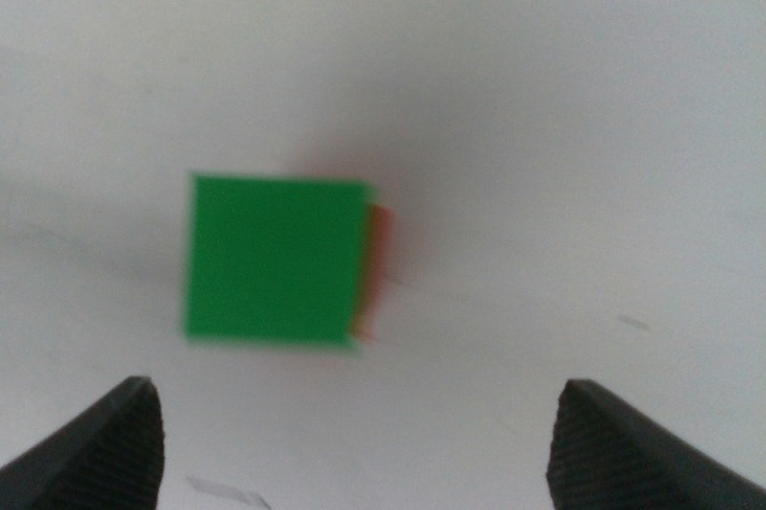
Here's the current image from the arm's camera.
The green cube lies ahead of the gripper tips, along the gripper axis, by 2 inches.
